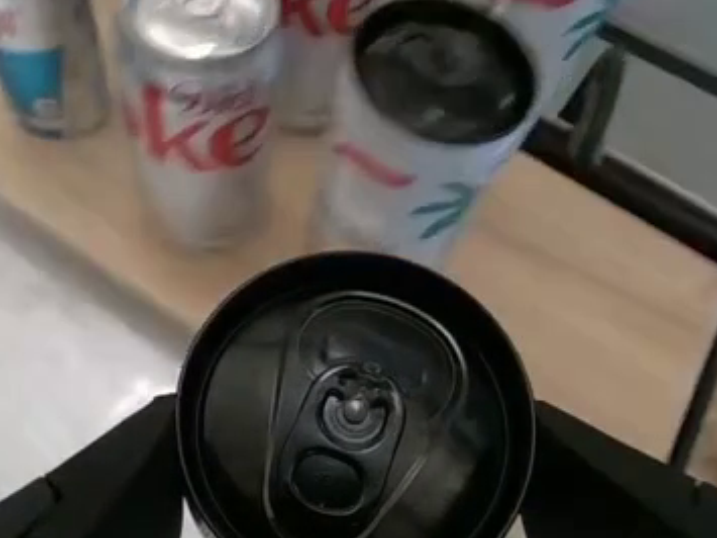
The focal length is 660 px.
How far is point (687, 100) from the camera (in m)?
1.59
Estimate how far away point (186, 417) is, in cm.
9.7
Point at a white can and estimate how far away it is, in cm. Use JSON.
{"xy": [437, 87], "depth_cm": 18.1}
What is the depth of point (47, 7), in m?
0.27
